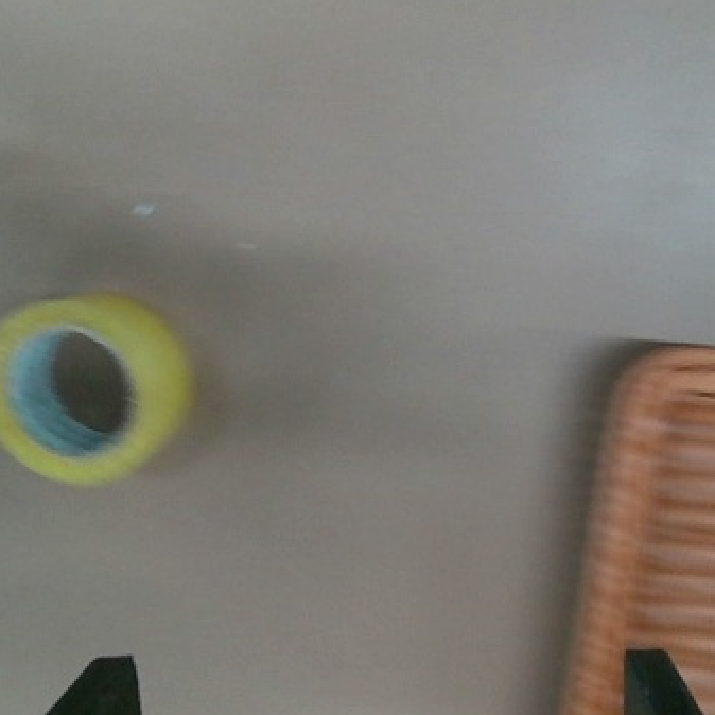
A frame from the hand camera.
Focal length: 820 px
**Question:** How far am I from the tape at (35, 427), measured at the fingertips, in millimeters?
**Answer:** 393 mm.

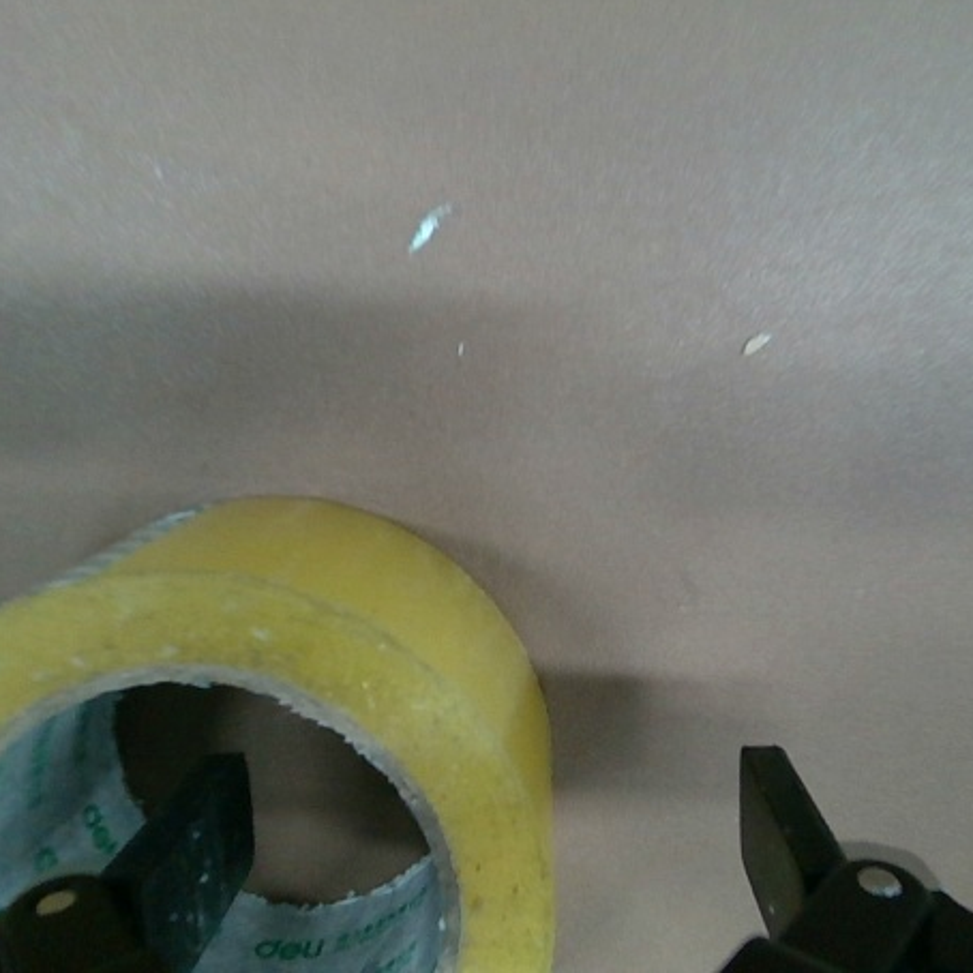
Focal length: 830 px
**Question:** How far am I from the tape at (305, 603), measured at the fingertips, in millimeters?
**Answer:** 65 mm.

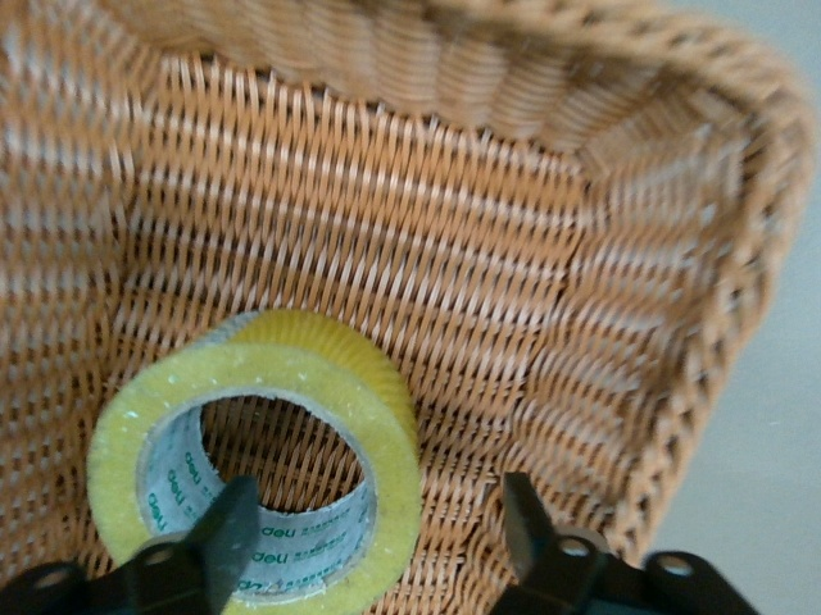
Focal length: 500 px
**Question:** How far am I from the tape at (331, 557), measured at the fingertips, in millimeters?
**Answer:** 41 mm.

